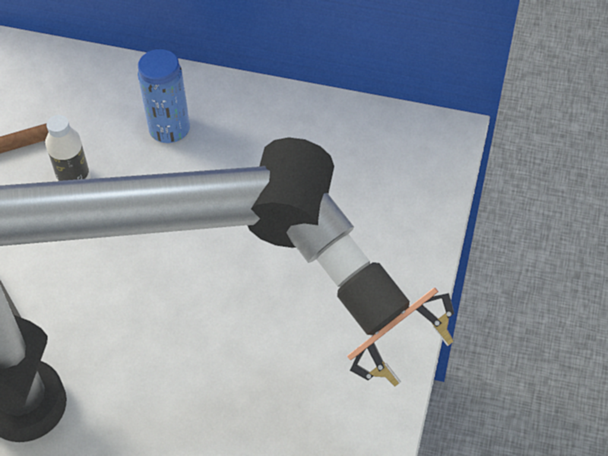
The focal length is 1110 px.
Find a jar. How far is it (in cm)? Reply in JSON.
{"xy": [163, 96], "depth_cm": 156.9}
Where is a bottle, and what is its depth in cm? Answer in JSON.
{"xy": [65, 150], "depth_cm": 154.0}
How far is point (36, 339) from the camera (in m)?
1.314
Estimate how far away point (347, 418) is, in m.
1.400
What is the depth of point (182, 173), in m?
1.124
